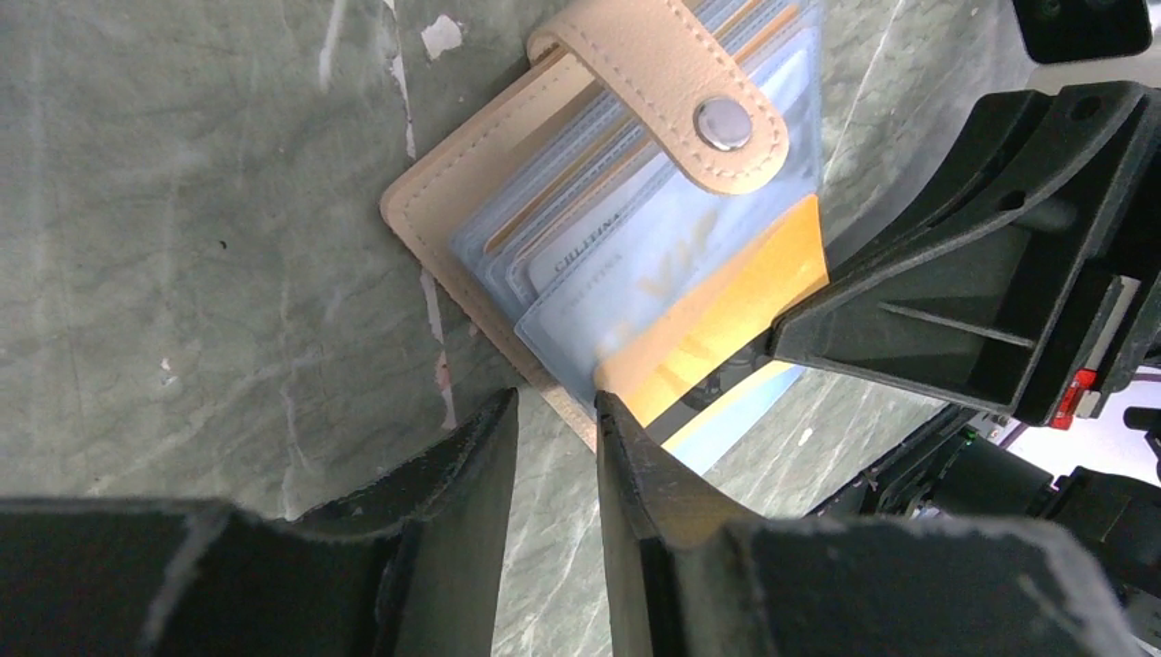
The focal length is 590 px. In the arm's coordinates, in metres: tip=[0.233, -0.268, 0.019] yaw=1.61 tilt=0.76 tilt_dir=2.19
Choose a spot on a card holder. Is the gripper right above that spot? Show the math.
Card holder: at (598, 48)
Going straight down, the gripper lands at: (538, 389)
Error right in the picture ≈ 0.003 m
Error up in the picture ≈ 0.082 m
Picture right, in the arm's axes = (cos(yaw), sin(yaw)) = (cos(1.61), sin(1.61)) = (-0.039, 0.999)
Picture up, in the arm's axes = (-sin(yaw), cos(yaw)) = (-0.999, -0.039)
Move = error right * picture right + error up * picture up = 0.003 * (-0.039, 0.999) + 0.082 * (-0.999, -0.039) = (-0.082, 0.000) m
Target = tip + move = (0.233, -0.268) + (-0.082, 0.000) = (0.151, -0.268) m
Distance to move = sqrt((-0.082)^2 + 0.000^2) = 0.082 m
Lined up (within 0.02 m)? 0.082 >= 0.02, so no
